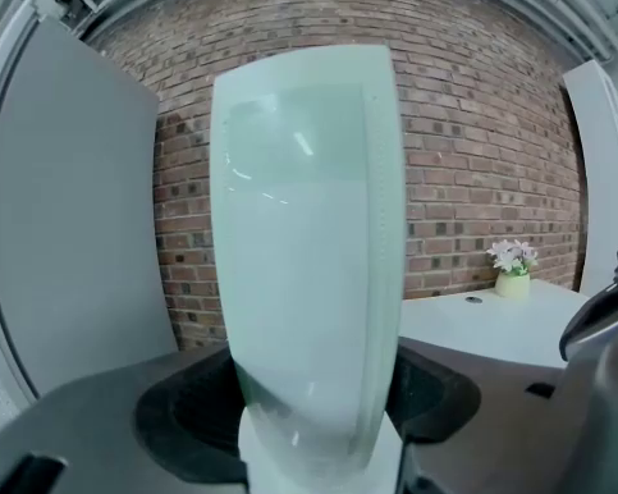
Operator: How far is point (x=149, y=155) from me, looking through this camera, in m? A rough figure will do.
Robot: Looks like 0.51 meters.
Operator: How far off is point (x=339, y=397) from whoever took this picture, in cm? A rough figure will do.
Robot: About 6 centimeters.
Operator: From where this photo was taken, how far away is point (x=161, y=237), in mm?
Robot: Approximately 635 millimeters.
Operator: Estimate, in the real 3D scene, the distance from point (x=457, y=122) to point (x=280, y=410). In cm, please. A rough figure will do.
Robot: My estimate is 89 centimeters.
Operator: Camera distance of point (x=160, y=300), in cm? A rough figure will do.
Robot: Approximately 57 centimeters.
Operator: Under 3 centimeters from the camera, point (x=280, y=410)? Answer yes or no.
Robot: No.
